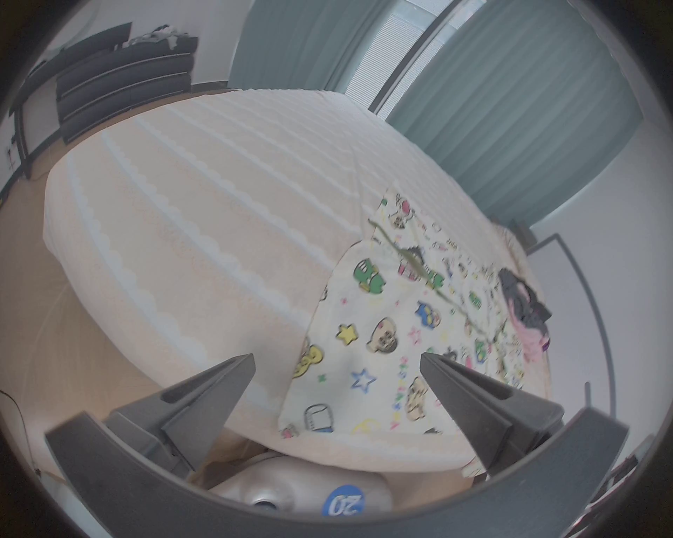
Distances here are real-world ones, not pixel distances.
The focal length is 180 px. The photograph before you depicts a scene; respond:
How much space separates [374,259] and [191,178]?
0.267 m

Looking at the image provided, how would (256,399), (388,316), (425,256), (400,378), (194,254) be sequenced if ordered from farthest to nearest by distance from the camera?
(425,256), (388,316), (400,378), (194,254), (256,399)

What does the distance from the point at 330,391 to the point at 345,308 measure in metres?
0.084

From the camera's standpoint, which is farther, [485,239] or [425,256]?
[485,239]

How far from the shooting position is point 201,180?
0.593 ft

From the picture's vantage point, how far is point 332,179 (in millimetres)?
305

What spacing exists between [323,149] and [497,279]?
69.4 cm

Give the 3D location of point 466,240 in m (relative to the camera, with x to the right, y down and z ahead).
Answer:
(0.443, -0.097, 0.532)

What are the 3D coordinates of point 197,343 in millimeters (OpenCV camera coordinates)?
(-111, 59, 117)

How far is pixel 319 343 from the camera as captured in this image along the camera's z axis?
0.163m

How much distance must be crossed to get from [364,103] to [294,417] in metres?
1.877

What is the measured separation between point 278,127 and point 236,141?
0.420 feet

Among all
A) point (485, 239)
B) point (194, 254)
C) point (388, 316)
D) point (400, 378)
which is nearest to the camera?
point (194, 254)

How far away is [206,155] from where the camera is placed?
0.663 ft

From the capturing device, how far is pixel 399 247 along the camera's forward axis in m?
0.296

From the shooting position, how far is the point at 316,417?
0.129 m

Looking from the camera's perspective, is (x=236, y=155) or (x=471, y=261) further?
(x=471, y=261)

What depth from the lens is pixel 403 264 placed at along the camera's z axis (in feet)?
0.919

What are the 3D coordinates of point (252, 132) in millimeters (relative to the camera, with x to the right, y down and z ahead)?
(-159, -259, 275)

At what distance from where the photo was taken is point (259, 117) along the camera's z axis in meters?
0.315

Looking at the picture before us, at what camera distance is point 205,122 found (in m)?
0.235

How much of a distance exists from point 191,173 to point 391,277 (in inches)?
12.01

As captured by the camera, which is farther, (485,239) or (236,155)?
(485,239)
